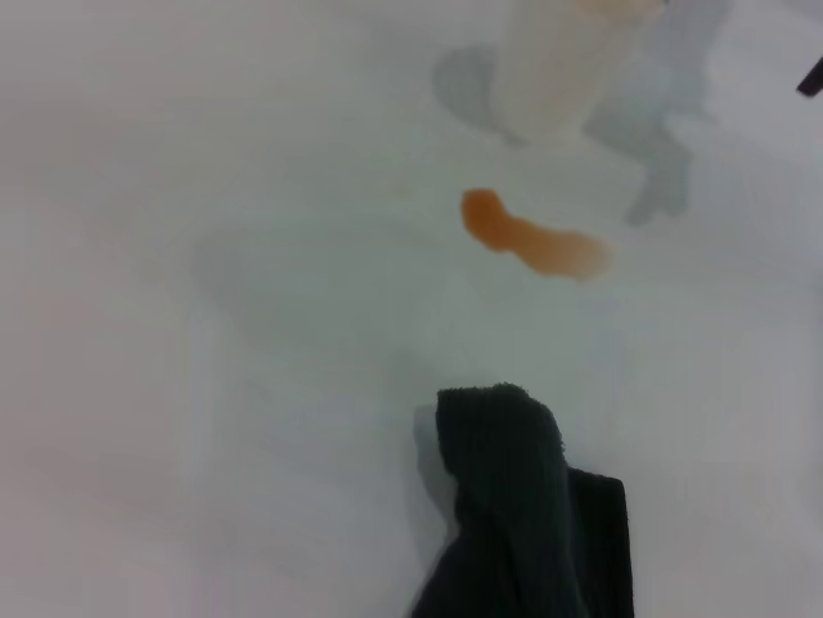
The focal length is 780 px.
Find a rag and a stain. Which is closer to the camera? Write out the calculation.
Rag: at (527, 515), depth ≈ 25.9 cm
Stain: at (527, 240), depth ≈ 36.3 cm
Compare the depths: 25.9 < 36.3
Closer: rag
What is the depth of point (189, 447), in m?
0.271
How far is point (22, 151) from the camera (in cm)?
33.0
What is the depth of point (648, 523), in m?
0.292
